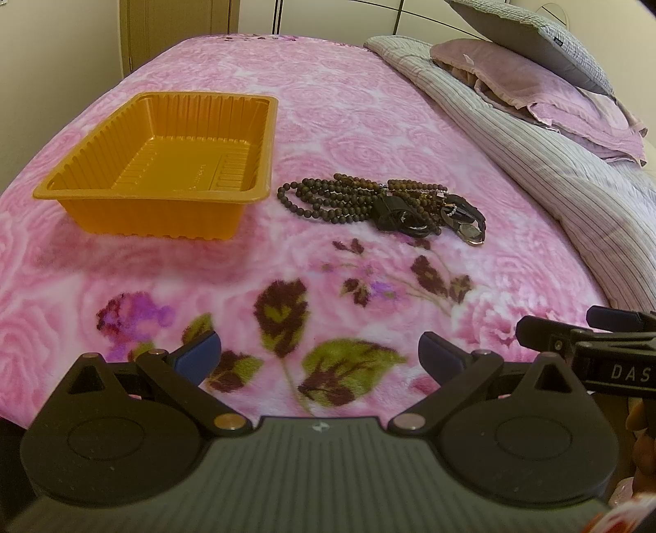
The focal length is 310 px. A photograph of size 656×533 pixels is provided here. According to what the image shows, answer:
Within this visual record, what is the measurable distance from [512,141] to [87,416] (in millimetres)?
629

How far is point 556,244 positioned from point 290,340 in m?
0.420

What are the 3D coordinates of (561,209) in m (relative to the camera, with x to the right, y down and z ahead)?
(0.383, -0.081, 0.371)

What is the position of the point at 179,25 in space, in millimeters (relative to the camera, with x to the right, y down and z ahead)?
(-973, -1620, 1469)

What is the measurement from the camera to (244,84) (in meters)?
0.572

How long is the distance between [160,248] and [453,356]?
230mm

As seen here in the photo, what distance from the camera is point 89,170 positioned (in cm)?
22.9

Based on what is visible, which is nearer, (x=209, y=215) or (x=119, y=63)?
(x=209, y=215)

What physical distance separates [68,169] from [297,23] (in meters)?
2.151

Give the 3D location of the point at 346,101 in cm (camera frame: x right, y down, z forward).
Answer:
(5.4, -33.4, 58.2)

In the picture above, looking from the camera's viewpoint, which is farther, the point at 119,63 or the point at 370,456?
the point at 119,63

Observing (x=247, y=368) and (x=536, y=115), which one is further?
(x=536, y=115)

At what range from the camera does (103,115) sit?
1.286 ft

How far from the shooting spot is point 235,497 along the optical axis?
3.8 centimetres

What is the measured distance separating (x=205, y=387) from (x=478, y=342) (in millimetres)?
212

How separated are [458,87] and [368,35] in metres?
1.695

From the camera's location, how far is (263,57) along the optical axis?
2.494 ft

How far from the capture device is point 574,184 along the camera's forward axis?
0.343 m

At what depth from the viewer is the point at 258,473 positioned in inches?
1.74

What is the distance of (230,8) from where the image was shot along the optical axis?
1.457m

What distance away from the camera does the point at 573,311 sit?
0.906 feet

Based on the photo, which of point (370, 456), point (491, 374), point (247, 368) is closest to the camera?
point (370, 456)

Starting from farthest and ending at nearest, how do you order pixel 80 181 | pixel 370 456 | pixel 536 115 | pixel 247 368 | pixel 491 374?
pixel 536 115
pixel 80 181
pixel 247 368
pixel 491 374
pixel 370 456
